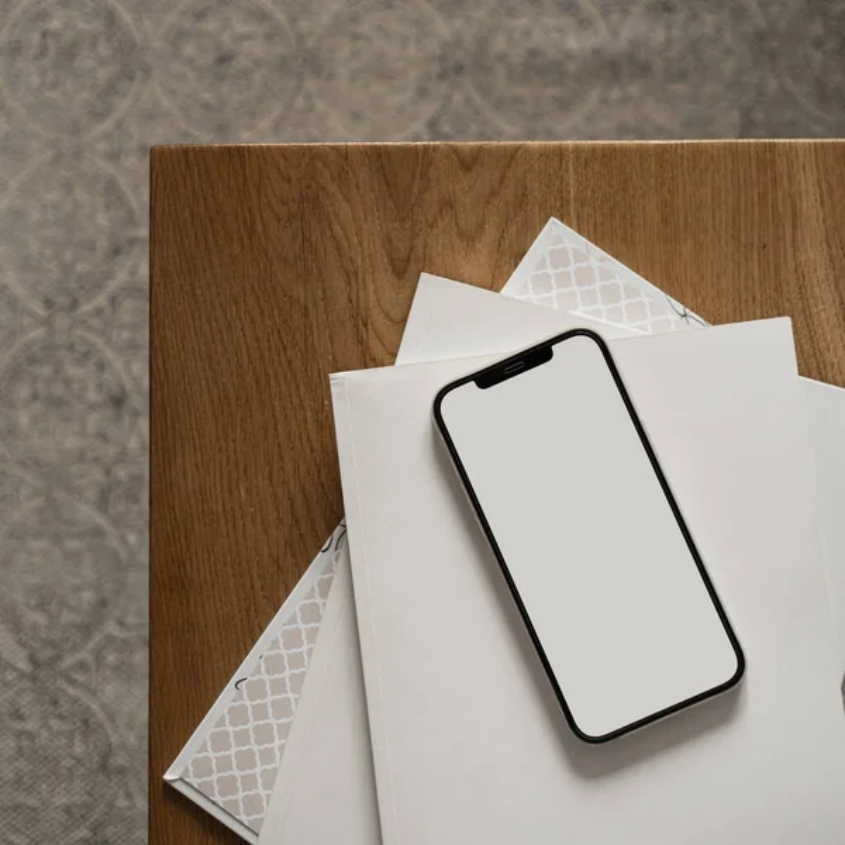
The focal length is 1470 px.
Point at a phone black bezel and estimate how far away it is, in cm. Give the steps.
Position in the image: (466, 483)
Edges: (509, 357), (669, 714)
Apparent size = √((669 - 509)² + (714 - 357)²) = 391 px
Real size ≈ 14.6 cm
Distance = focal length · real size / apparent size = 1470 · 14.6 / 391 = 54.9 cm
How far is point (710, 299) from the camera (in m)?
0.574
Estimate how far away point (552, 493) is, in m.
0.545
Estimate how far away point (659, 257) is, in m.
0.574
